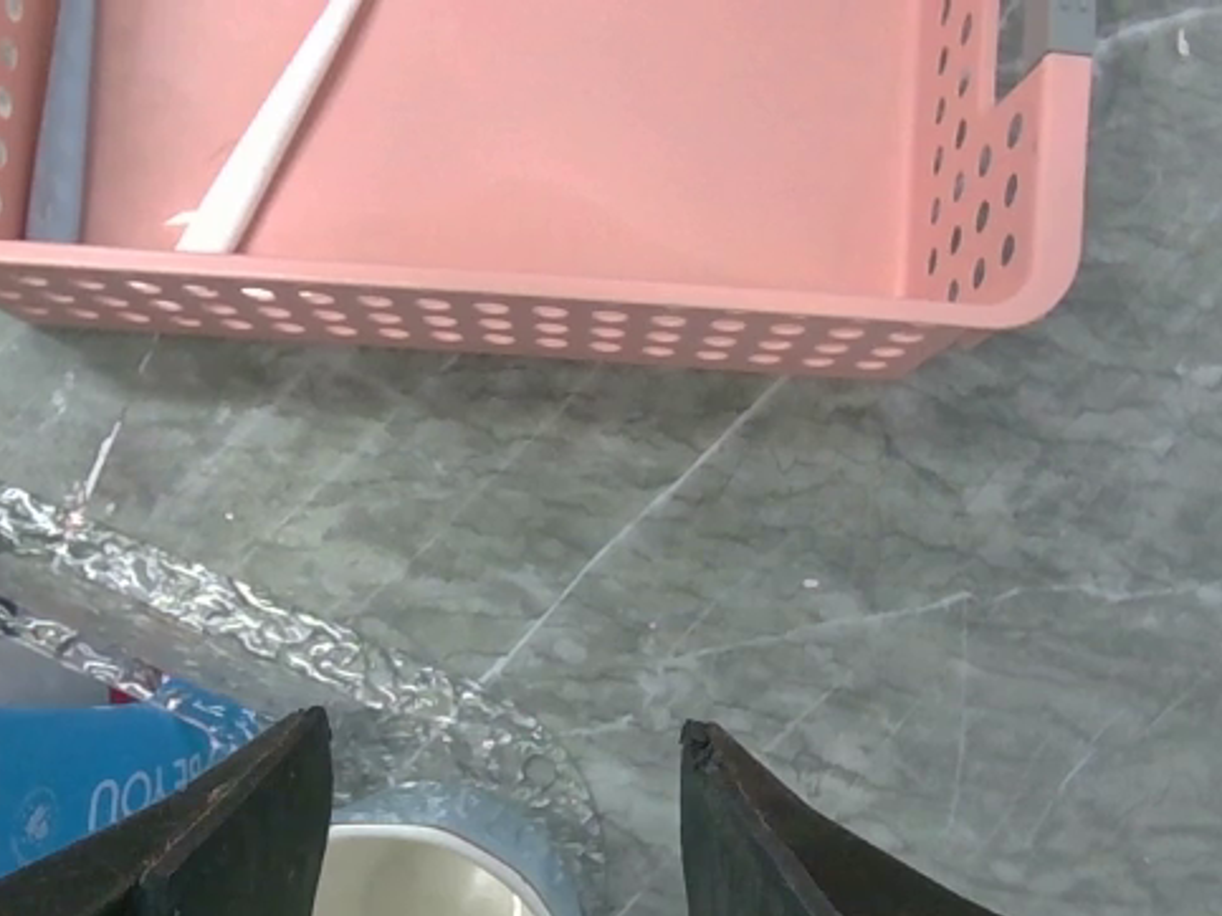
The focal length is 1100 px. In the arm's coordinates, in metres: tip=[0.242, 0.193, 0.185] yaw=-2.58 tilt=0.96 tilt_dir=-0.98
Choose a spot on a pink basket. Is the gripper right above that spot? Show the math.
Pink basket: pixel (704, 183)
Spot straight below the gripper: (554, 717)
Gap right in the picture ≈ 0.046 m
Gap up in the picture ≈ 0.160 m
Picture right, in the arm's axes = (cos(yaw), sin(yaw)) = (cos(-2.58), sin(-2.58)) = (-0.846, -0.533)
Picture up, in the arm's axes = (-sin(yaw), cos(yaw)) = (0.533, -0.846)
Move = gap right × picture right + gap up × picture up = 0.046 × (-0.846, -0.533) + 0.160 × (0.533, -0.846) = (0.046, -0.160) m
Goal = tip + move = (0.242, 0.193) + (0.046, -0.160) = (0.288, 0.033) m
Length of the move = √(0.046² + (-0.160)²) = 0.166 m
Lined up (within 0.02 m)? 0.166 ≥ 0.02, so no
